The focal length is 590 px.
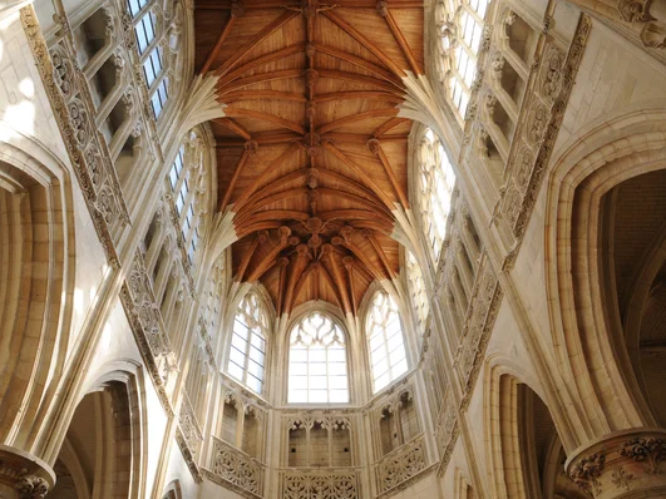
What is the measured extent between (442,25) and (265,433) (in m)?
13.3

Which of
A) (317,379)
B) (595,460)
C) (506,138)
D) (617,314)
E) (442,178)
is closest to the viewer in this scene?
(595,460)

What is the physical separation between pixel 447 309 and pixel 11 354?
10380 millimetres

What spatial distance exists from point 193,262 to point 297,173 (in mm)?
5567

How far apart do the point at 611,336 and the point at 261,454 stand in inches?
502

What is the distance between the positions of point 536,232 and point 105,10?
827cm

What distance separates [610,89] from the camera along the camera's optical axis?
7.22m

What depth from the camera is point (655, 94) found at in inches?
252

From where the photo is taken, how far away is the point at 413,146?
64.5ft

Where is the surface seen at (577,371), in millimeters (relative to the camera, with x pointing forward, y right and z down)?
(8275, 3415, 1708)

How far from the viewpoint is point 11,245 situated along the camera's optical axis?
828 centimetres

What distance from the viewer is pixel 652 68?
20.8 ft

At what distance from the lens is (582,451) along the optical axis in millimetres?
7389

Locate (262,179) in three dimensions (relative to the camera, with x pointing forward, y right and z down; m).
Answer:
(20.38, -2.43, -2.41)

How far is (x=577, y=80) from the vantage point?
26.4 feet

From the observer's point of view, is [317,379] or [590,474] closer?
[590,474]

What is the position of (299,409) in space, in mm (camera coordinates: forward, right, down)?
(19707, -1135, 5349)

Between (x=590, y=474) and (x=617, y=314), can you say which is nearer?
(x=590, y=474)

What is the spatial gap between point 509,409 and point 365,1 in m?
11.5

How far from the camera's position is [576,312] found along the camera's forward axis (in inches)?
340

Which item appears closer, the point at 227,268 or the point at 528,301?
the point at 528,301

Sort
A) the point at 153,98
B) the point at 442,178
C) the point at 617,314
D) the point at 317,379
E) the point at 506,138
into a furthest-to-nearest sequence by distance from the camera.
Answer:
the point at 317,379 > the point at 442,178 > the point at 153,98 > the point at 506,138 > the point at 617,314

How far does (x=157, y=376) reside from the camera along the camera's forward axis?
12527mm
